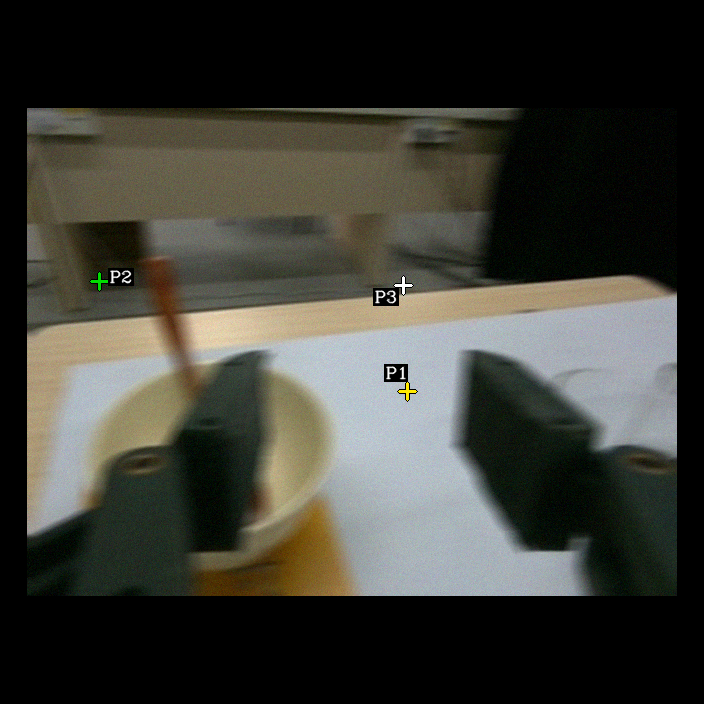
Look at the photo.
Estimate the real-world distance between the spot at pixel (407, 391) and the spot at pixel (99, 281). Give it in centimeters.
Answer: The vector from the spot at pixel (407, 391) to the spot at pixel (99, 281) has a length of 176 centimeters.
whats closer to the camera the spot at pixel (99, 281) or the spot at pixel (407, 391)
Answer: For the spot at pixel (99, 281) versus the spot at pixel (407, 391), closer to the camera is the spot at pixel (407, 391).
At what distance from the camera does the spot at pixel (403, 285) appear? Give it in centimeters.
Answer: Seen from the camera, the spot at pixel (403, 285) lies at a depth of 197 centimeters.
